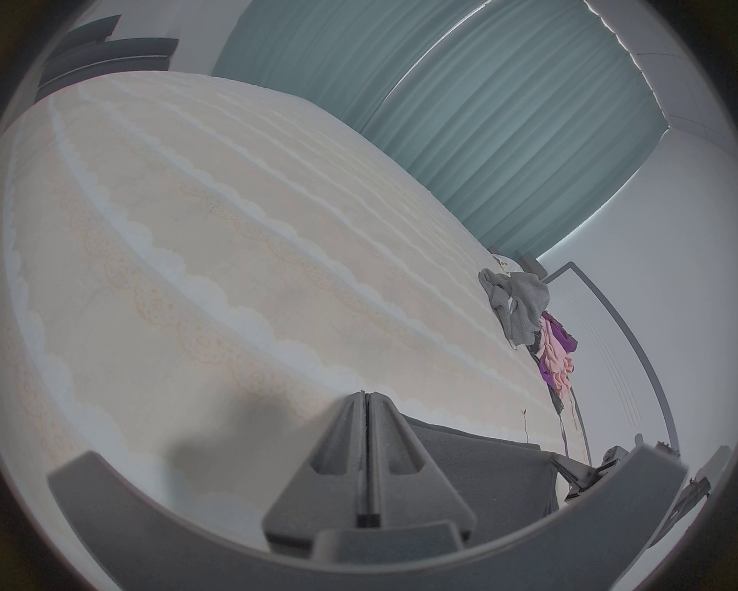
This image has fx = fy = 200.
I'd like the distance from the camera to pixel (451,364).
6.8 inches.
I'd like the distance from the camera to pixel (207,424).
2.1 inches.
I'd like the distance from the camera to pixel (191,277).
3.1 inches.
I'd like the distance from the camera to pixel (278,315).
4.0 inches.
